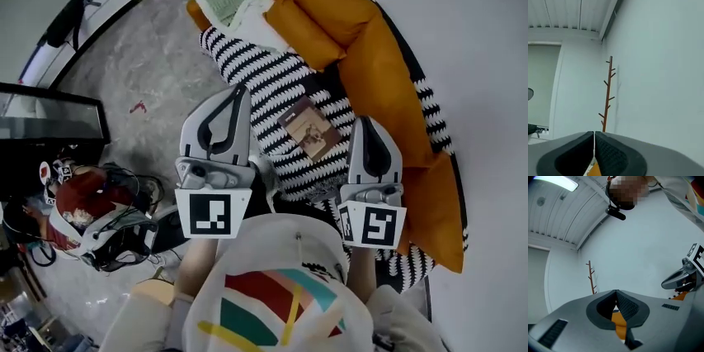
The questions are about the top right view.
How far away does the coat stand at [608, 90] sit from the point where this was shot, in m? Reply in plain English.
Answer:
Along the camera's viewing axis, the coat stand at [608, 90] is 1.15 m out.
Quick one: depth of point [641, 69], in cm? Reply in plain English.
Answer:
Point [641, 69] is at a depth of 85 cm.
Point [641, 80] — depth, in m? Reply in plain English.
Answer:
From the viewpoint of this photo, point [641, 80] is 0.85 m away.
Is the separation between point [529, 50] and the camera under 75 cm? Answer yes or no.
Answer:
no
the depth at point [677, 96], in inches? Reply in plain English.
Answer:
Measured from the camera, point [677, 96] is 20 in away.
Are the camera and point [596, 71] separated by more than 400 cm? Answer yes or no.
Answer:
no
